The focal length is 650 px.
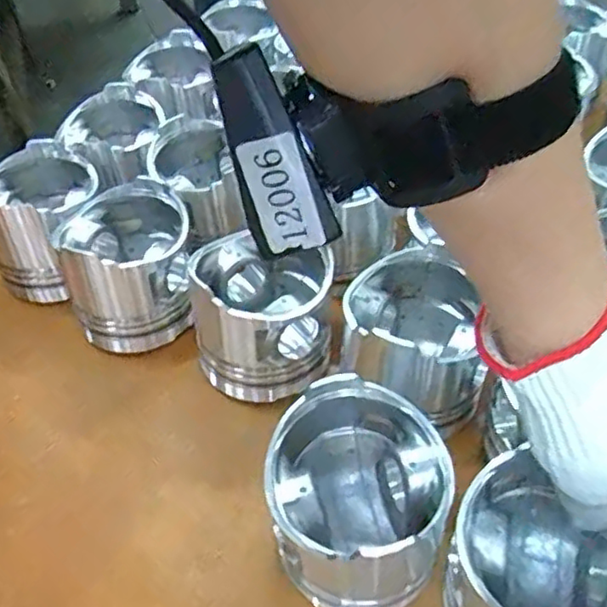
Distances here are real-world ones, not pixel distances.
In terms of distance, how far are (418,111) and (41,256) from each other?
0.372m

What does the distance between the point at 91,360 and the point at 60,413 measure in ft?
0.141

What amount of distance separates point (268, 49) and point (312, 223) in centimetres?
44.6

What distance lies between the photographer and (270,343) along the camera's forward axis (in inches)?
15.31

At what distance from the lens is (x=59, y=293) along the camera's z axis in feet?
1.648

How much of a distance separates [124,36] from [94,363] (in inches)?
42.22

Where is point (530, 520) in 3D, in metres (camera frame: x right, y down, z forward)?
(0.115, 0.110, 0.338)

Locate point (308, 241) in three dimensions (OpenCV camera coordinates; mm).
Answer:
(1, -21, 220)

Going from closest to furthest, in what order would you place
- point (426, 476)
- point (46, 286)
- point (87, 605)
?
point (426, 476) < point (87, 605) < point (46, 286)

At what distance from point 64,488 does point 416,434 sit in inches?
8.43

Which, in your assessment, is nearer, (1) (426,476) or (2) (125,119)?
(1) (426,476)

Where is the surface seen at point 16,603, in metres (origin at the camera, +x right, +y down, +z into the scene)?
(-0.153, 0.159, 0.354)

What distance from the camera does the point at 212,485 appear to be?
0.390 metres

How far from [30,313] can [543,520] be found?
0.379 m

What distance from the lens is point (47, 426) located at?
422 mm

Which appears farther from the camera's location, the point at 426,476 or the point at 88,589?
the point at 88,589

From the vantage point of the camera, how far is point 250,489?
15.18 inches

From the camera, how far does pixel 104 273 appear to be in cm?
42.5

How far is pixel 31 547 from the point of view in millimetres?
372

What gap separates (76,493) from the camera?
1.286 feet

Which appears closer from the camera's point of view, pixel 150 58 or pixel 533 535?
pixel 533 535

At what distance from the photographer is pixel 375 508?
0.358 m

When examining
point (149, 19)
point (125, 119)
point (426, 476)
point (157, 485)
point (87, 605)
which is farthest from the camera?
point (149, 19)
